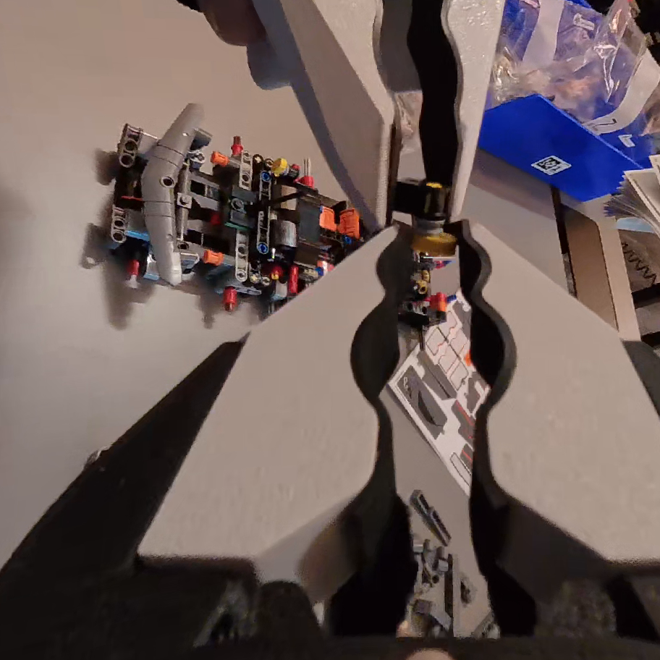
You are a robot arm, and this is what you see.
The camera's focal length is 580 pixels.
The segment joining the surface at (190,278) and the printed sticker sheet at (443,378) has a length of 214 mm.
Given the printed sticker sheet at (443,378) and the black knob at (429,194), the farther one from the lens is the printed sticker sheet.
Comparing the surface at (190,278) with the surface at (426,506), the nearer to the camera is the surface at (190,278).
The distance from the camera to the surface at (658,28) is 2135 mm.
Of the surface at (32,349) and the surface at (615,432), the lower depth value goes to the surface at (615,432).
